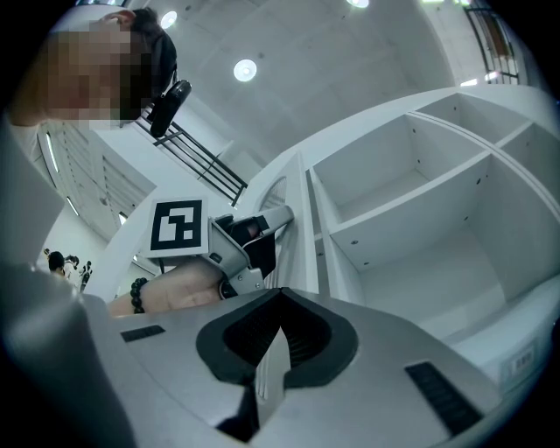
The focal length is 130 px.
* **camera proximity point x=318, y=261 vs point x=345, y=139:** Point x=318, y=261
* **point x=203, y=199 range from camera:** 12.4 centimetres
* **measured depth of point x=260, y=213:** 16.4 centimetres
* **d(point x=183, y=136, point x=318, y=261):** 281.4 centimetres
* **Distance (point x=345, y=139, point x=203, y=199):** 120.6 centimetres
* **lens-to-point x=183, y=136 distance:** 174.6 centimetres
